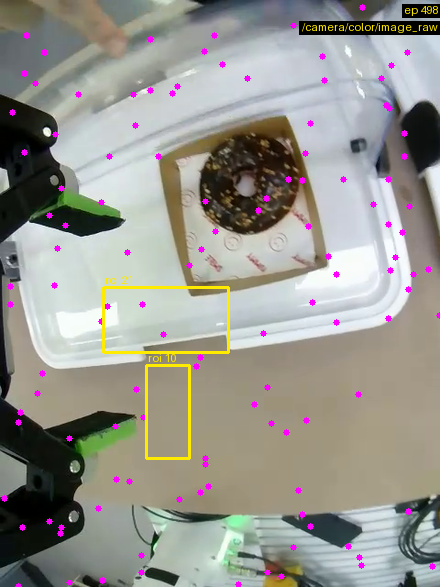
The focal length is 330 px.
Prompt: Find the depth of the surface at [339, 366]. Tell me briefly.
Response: 31.2 cm, roughly.

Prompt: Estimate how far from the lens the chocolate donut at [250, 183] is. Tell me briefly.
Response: Around 28.9 cm.

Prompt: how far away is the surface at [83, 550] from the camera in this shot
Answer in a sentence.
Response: I'd estimate 167.1 cm.

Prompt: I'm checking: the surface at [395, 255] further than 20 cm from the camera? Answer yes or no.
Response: Yes

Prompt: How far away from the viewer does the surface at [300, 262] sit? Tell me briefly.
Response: 29.2 cm or so.

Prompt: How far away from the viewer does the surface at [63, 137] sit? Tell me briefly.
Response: Depth: 37.1 cm.

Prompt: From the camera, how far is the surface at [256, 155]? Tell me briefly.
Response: Roughly 28.0 cm from the viewpoint.

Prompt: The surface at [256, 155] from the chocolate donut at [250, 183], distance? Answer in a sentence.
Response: I'd say 2.7 cm.

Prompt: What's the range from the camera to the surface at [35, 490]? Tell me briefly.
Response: Estimated at 8.3 cm.

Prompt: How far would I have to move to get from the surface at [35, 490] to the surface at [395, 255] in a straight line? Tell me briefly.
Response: Looks like 29.5 cm.

